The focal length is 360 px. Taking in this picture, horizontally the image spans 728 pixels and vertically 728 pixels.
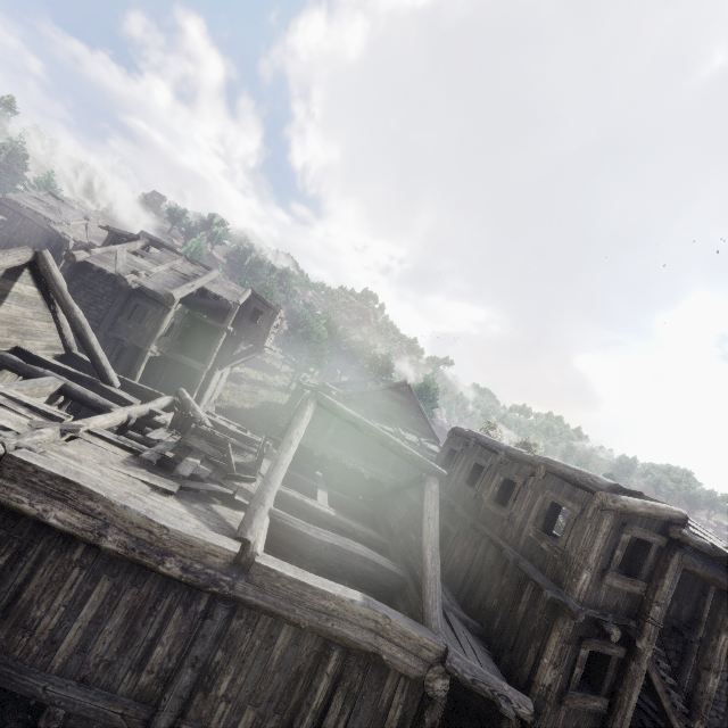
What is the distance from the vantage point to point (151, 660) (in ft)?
21.4

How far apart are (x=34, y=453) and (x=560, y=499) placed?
12.1 metres

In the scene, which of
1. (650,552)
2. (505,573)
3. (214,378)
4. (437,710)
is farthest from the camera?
(214,378)

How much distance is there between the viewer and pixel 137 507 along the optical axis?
676 centimetres

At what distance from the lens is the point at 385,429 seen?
79.5 ft

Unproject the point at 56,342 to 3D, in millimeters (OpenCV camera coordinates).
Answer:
(-11517, -788, 13625)

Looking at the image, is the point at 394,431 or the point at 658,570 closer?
the point at 658,570

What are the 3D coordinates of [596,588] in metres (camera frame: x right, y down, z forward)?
(5.59, 5.40, 8.74)

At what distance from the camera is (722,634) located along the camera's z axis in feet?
30.3

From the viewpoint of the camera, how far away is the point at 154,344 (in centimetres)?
1938

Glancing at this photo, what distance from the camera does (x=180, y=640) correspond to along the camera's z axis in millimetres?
6609

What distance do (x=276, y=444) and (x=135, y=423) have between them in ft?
16.6

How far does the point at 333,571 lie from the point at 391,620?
2.59m

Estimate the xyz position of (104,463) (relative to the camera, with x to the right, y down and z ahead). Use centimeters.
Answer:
(-551, 211, 771)

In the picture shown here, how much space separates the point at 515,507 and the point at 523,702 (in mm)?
4822

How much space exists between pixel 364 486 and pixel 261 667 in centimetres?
901

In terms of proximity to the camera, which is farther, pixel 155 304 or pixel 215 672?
pixel 155 304

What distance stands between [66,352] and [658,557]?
20.6m

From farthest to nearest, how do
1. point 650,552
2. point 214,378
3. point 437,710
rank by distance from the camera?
1. point 214,378
2. point 650,552
3. point 437,710

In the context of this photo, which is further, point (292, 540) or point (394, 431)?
point (394, 431)

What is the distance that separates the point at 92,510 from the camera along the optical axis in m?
6.50

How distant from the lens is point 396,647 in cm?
727

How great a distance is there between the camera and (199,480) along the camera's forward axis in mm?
9109
